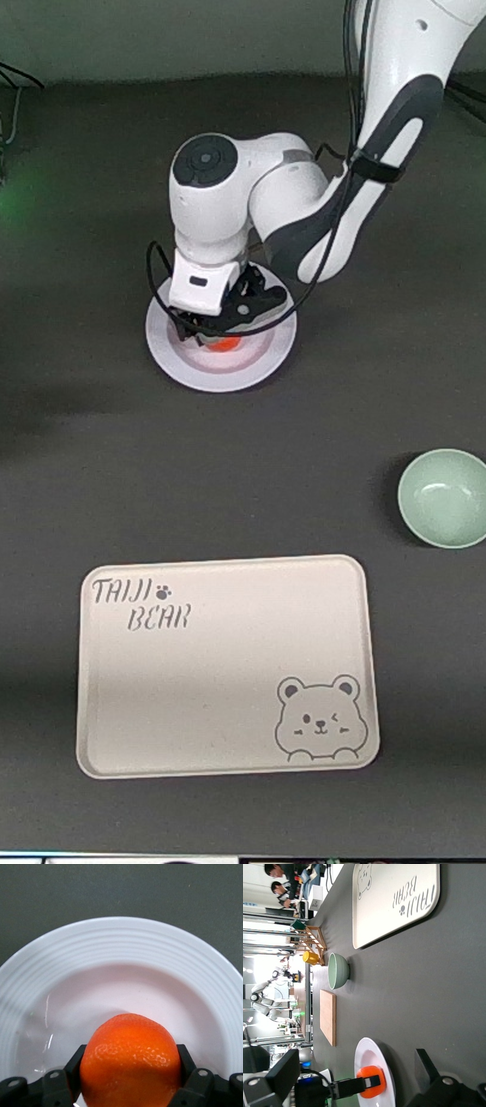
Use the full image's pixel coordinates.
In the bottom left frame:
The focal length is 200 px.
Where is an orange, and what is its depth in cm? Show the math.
Position in the image: (129, 1057)
Edge pixels: (82, 1060), (180, 1060)
Size in pixels = 180 − 82 = 98 px
Real size ≈ 6.1 cm
Distance = focal length × real size / size in pixels = 200 × 6.1 / 98 = 12.4 cm
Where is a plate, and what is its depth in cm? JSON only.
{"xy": [135, 947], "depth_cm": 13.8}
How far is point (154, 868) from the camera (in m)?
0.160
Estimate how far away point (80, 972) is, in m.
0.142
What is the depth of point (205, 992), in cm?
14.8
